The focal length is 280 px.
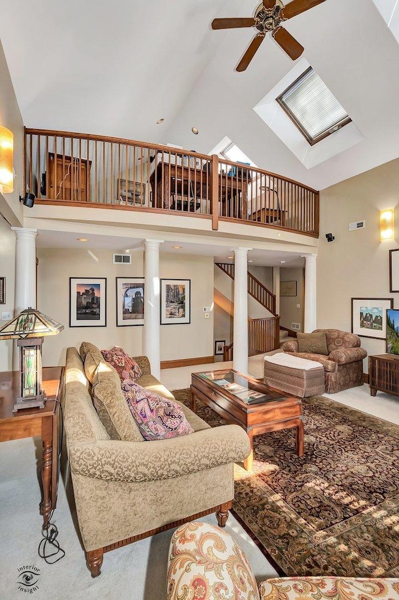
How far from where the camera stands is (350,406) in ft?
12.8

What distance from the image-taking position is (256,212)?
5.71 m

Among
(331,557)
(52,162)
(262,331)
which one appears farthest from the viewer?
(262,331)

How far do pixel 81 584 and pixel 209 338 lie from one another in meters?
5.16

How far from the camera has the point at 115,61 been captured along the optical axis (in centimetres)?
353

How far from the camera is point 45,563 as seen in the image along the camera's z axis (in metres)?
1.57

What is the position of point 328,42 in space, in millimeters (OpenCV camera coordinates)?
(1654, -3299, 3619)

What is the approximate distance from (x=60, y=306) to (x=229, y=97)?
495 cm

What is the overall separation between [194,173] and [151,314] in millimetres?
2596

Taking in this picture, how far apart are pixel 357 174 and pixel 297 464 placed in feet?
16.2

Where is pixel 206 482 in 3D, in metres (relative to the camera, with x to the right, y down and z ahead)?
(0.04, 1.09, 1.68)

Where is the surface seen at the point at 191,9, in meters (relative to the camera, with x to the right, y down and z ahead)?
(-0.09, -3.51, 3.40)

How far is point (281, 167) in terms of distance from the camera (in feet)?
18.9

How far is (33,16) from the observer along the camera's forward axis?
2.50 meters

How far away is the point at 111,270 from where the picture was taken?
5.60 meters

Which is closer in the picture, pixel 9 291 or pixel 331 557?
pixel 331 557

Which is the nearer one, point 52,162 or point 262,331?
point 52,162

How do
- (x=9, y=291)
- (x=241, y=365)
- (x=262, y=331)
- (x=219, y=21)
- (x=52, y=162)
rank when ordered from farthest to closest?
1. (x=262, y=331)
2. (x=241, y=365)
3. (x=52, y=162)
4. (x=9, y=291)
5. (x=219, y=21)

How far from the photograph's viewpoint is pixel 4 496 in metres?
2.10

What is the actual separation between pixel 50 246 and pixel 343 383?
5544 mm

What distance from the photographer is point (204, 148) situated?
22.2 feet

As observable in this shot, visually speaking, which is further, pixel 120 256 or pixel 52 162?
pixel 120 256

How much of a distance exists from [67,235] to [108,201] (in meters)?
2.88
